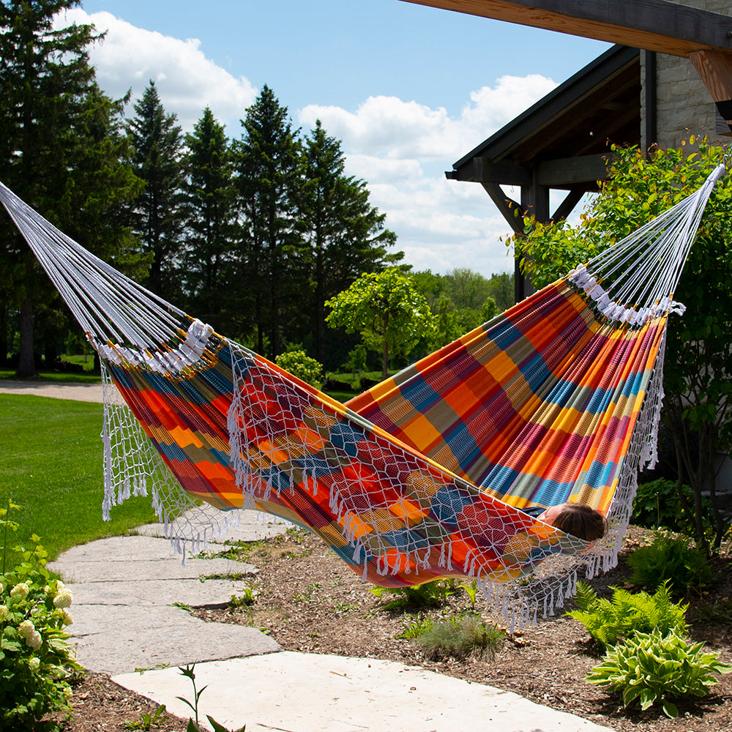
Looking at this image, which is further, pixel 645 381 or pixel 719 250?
pixel 719 250

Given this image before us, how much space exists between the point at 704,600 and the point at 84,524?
9.75ft

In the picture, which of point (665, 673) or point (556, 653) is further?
point (556, 653)

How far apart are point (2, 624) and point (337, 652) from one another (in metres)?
1.10

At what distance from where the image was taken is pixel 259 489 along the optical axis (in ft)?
5.97

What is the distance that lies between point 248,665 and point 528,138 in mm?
4488

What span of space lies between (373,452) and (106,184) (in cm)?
1315

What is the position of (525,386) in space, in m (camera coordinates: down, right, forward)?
(0.07, 0.52, 2.45)

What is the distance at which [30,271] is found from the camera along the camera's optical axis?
12.8 m

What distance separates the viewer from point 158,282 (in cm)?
1969

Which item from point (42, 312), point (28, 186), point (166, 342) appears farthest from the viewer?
point (42, 312)

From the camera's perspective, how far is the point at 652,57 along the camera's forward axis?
4199mm

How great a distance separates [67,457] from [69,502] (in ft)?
5.63

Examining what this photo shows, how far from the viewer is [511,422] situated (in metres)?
2.40

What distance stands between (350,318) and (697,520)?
5735mm

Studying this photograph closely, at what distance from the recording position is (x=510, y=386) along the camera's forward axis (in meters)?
2.44

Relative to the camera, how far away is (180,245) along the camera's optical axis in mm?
19953

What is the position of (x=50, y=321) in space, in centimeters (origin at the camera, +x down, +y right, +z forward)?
(-93, -660, 1588)

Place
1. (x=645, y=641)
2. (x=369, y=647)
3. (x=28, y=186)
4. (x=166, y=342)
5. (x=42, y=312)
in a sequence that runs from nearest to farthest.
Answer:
(x=166, y=342) → (x=645, y=641) → (x=369, y=647) → (x=28, y=186) → (x=42, y=312)

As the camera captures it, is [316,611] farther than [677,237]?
Yes

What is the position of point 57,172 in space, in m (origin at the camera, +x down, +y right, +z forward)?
(-3.31, -5.28, 12.99)

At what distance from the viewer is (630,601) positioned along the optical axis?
2361mm

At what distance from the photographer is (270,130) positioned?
1828 cm
